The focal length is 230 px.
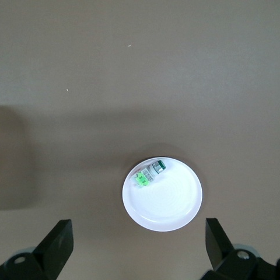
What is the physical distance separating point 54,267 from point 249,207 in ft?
1.669

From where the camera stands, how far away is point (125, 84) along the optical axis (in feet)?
1.624

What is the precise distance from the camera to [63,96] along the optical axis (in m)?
0.515

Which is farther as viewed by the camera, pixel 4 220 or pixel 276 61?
pixel 4 220

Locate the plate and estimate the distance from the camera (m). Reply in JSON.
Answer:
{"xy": [167, 204], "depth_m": 0.536}

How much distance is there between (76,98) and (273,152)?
0.460 m

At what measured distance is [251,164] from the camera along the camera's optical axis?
498mm

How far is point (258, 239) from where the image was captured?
0.532 meters

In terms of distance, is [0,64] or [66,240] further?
[0,64]

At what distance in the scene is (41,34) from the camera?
493mm

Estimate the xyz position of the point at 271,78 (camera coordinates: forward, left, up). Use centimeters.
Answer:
(45.9, -27.7, 12.9)

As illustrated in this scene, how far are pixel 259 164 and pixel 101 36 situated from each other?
1.468ft

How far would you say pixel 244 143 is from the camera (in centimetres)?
49.1

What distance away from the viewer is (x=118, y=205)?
0.553 m

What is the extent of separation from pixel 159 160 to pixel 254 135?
0.218 metres

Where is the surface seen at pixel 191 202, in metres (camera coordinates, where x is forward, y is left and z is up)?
(0.525, -0.121, -0.147)

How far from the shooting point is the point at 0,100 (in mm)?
532

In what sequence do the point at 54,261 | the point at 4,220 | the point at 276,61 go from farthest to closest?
1. the point at 4,220
2. the point at 276,61
3. the point at 54,261
